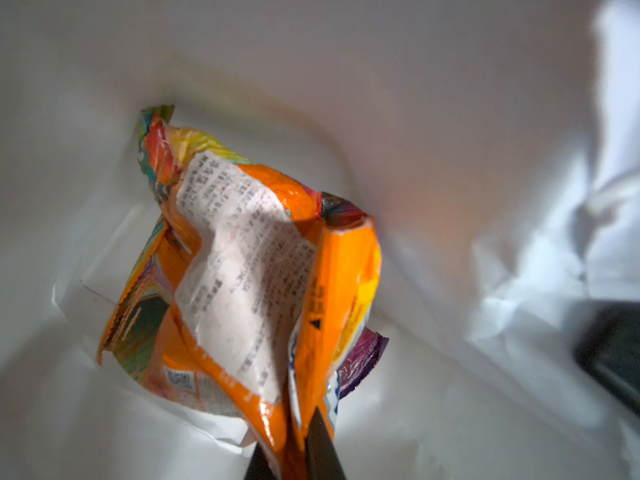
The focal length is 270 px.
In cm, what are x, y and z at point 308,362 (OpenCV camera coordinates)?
(-0.4, 3.2, 7.4)

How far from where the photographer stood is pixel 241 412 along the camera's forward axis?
2.77 inches

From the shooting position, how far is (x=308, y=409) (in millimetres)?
71

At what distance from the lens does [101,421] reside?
15.4cm

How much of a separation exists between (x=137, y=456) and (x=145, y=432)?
0.51 inches

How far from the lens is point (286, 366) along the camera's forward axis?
7.8 centimetres

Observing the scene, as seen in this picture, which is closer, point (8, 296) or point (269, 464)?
point (269, 464)

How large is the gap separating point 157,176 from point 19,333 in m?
0.164

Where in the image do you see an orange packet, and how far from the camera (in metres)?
(250, 271), 0.084 metres

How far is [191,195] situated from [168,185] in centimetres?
1.0

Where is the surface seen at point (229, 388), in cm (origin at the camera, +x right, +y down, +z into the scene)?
(-2.6, 3.9, 7.1)

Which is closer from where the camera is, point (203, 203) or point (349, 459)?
point (203, 203)

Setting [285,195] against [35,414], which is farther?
[35,414]

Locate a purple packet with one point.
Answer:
(362, 361)

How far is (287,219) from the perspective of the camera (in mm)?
89

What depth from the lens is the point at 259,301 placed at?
3.24 inches

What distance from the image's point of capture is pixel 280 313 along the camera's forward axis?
3.29 inches

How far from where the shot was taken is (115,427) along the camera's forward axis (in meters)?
0.156

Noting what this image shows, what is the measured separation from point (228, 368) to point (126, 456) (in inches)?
6.26
